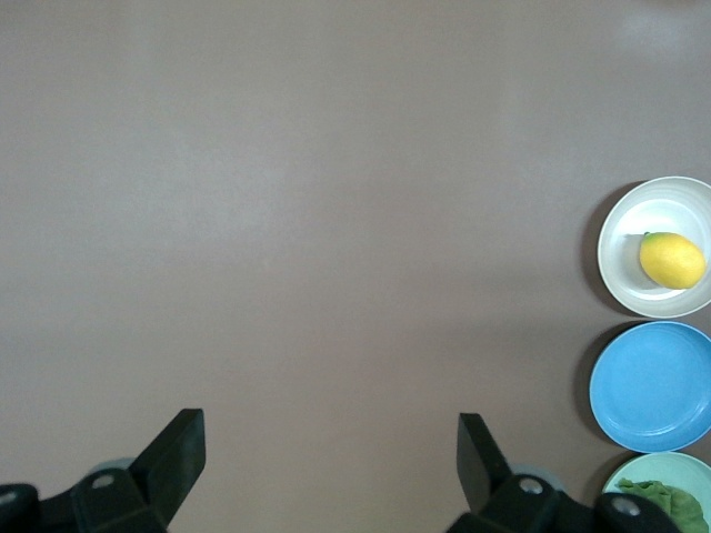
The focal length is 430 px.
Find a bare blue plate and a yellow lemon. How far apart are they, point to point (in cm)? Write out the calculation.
Bare blue plate: at (654, 386), depth ≈ 62.5 cm
Yellow lemon: at (670, 260), depth ≈ 55.6 cm
Offset across the image ≈ 18.6 cm
Depth offset = 62.5 − 55.6 = 6.9 cm
Distance = √(offset across the image² + depth offset²) = √(18.6² + 6.9²) = 19.8 cm
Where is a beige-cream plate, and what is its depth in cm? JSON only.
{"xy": [657, 205], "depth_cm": 60.5}
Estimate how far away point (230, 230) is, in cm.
61.7
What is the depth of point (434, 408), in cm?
63.8
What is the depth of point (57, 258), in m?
0.620
